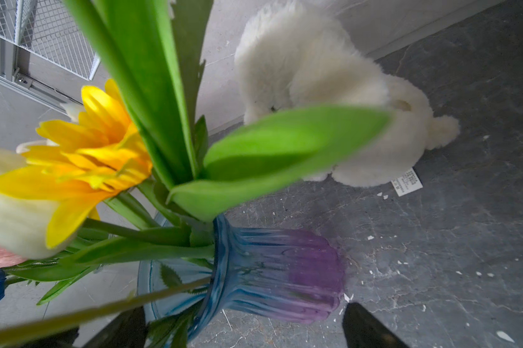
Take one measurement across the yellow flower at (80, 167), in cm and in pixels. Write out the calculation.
Actual size ~ 3.9 cm
Edge pixels: (42, 123), (107, 198)
Size in pixels = sqrt((107 - 42)**2 + (198 - 123)**2) = 99 px
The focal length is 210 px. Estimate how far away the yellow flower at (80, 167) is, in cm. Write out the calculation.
Depth = focal length * actual size / size in pixels = 210 * 3.9 / 99 = 8.3 cm
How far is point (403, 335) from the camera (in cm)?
22.1
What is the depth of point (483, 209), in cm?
21.1
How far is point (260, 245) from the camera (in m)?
0.186
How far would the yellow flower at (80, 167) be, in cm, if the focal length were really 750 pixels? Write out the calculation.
Depth = focal length * actual size / size in pixels = 750 * 3.9 / 99 = 29.5 cm
